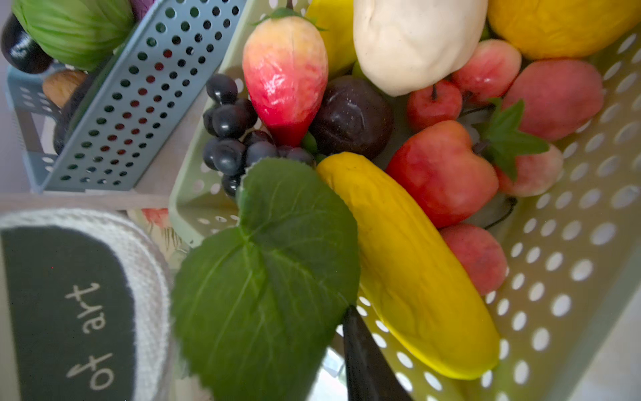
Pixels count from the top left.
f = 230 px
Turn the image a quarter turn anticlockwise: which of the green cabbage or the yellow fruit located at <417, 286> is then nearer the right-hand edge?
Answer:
The yellow fruit
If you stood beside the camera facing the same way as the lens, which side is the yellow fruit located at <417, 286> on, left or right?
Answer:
Right
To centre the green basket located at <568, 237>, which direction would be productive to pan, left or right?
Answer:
Right
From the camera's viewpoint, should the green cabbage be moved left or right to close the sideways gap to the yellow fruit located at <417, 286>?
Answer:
Right
